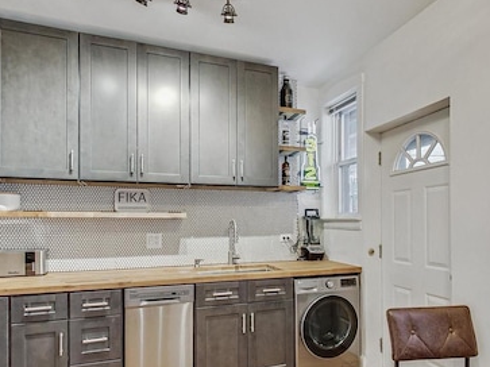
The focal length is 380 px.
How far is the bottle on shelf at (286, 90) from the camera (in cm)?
347.5
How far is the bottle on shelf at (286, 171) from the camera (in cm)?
352.0
